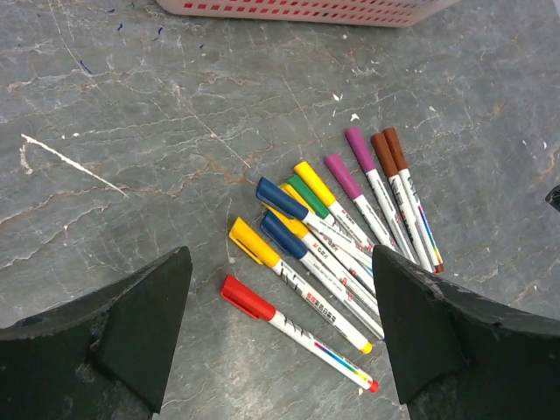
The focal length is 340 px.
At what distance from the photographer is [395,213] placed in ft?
0.971

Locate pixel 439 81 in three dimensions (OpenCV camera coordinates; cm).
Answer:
(17.6, -14.6, 38.8)

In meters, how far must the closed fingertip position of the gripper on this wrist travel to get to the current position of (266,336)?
0.109

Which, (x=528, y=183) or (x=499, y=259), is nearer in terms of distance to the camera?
(x=499, y=259)

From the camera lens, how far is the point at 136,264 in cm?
21.1

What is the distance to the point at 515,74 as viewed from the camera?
0.465m

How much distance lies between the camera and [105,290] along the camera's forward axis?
0.095 m

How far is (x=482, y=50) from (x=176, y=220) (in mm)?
453

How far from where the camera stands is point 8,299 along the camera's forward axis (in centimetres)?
18.1

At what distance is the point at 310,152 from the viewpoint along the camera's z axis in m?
0.287

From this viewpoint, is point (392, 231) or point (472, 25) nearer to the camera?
point (392, 231)

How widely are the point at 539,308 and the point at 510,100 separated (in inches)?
10.38

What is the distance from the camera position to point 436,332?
86mm

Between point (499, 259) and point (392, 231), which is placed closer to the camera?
point (392, 231)

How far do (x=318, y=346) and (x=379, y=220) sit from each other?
0.113 metres

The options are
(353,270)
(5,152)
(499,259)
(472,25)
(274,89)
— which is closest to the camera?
(5,152)

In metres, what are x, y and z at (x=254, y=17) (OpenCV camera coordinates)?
(-0.027, -0.161, 0.285)

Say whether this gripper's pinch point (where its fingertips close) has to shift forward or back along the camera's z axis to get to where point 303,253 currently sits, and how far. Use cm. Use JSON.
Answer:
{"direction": "forward", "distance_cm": 10.0}

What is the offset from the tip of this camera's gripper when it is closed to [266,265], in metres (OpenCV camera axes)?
(-0.012, 0.021, 0.097)

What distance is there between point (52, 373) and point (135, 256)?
160 millimetres

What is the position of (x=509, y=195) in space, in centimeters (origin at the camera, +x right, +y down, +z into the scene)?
(25.9, -1.6, 39.1)

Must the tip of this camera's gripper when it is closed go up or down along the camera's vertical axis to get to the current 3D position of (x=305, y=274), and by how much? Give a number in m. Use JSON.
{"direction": "down", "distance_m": 0.029}

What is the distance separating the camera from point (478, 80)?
42.2 centimetres

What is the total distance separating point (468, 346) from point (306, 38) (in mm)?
310

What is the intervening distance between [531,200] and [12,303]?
19.72 inches

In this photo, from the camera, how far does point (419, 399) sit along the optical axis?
9.7 cm

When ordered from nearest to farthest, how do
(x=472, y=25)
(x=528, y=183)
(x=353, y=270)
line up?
(x=353, y=270) → (x=528, y=183) → (x=472, y=25)
